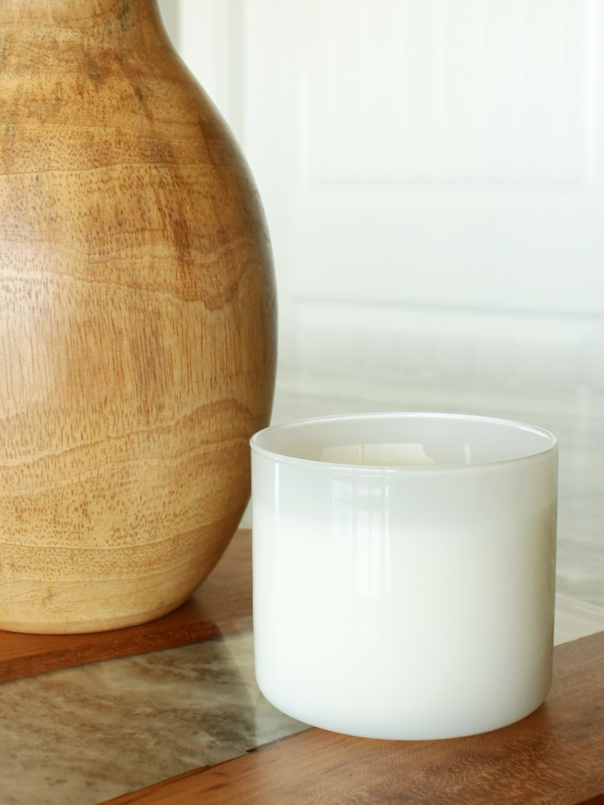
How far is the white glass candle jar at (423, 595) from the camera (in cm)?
36.1
